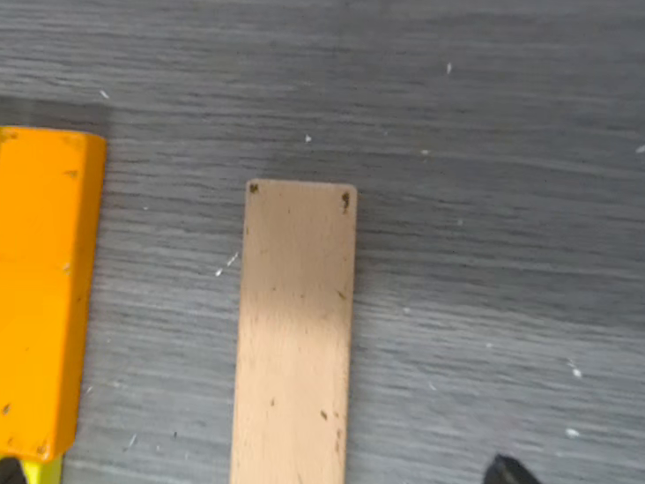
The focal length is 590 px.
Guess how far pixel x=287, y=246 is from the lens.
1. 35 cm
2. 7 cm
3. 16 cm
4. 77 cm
3. 16 cm

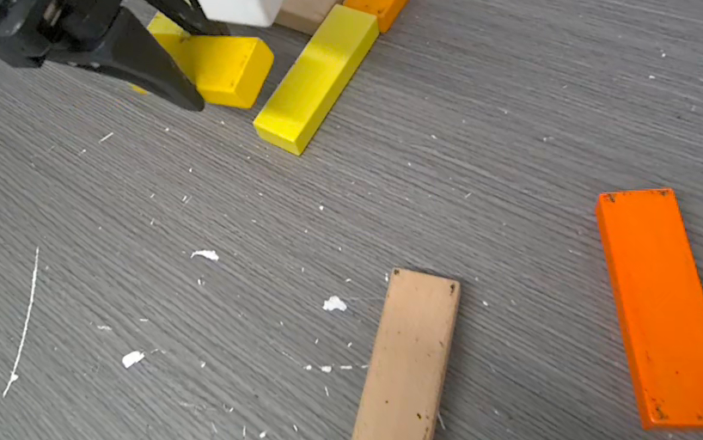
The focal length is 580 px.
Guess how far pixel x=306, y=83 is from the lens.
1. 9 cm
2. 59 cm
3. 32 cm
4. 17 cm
3. 32 cm

